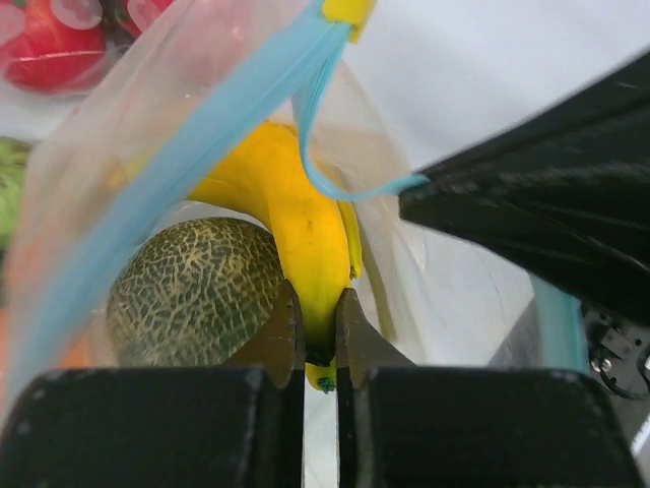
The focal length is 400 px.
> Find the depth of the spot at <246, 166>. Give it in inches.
About 6.0 in
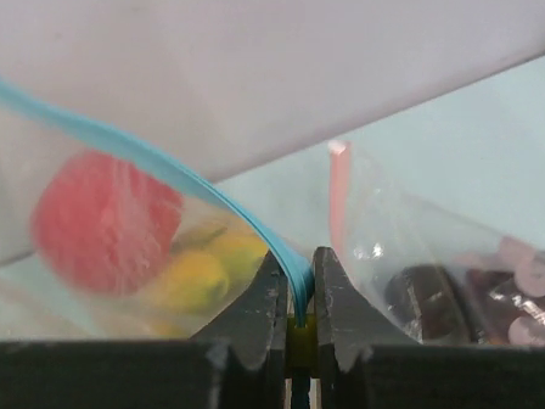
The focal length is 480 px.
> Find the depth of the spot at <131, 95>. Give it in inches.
About 13.8 in
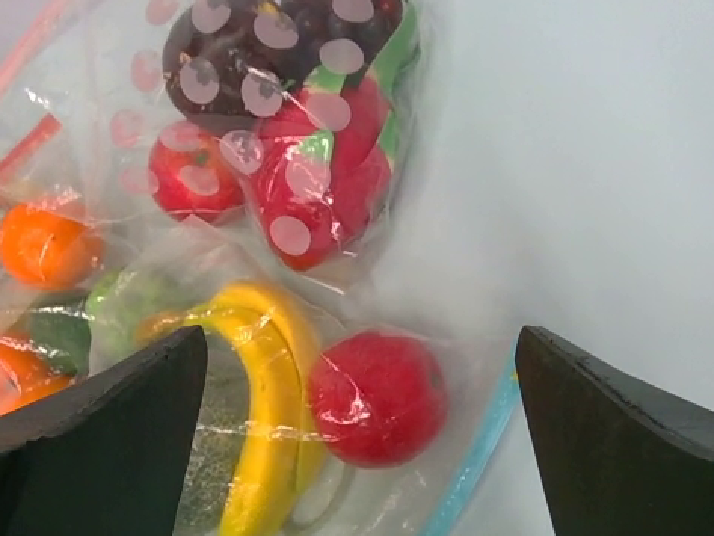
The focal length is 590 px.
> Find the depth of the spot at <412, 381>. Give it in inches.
About 11.9 in
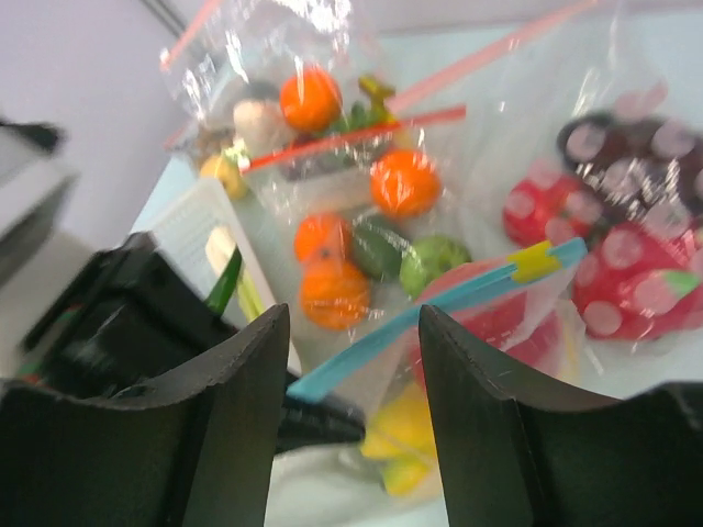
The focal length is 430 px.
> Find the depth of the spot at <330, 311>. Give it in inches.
About 17.7 in
